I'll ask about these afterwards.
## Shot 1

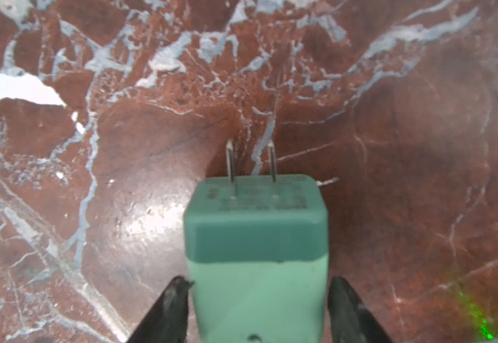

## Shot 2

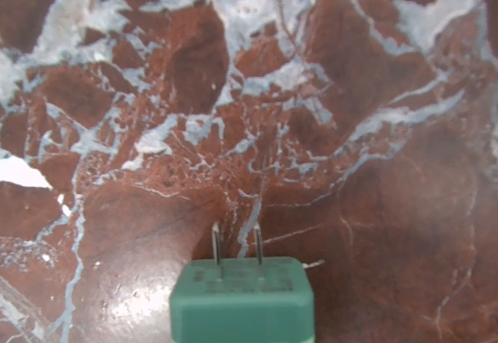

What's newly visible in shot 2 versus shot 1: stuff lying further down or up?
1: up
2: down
1
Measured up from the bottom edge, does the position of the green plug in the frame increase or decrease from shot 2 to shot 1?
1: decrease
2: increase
2
